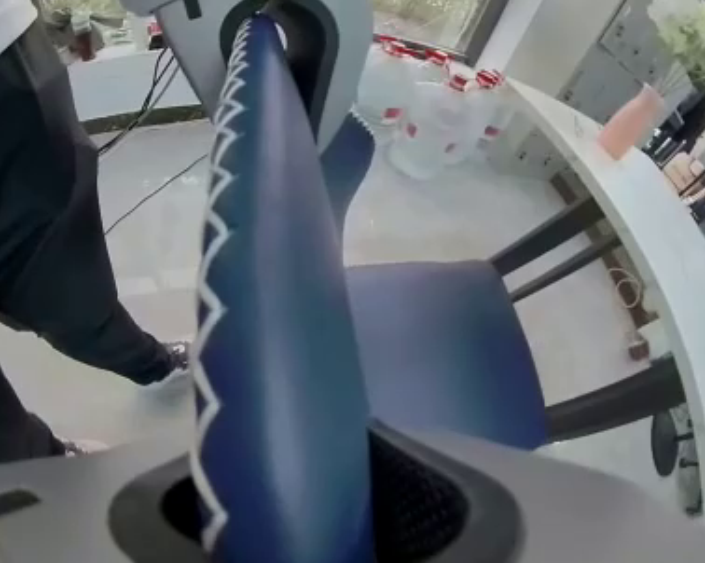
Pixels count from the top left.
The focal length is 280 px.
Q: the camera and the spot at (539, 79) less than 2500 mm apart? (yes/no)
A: Yes.
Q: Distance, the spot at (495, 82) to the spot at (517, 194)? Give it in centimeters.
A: Just about 70.0 cm.
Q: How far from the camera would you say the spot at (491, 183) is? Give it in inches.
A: Approximately 61.9 in.
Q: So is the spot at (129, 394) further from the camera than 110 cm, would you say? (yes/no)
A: No.
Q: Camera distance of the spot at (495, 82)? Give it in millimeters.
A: Close to 1154 mm.
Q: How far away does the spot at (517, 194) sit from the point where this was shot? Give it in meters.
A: The camera is 1.608 m from the spot at (517, 194).
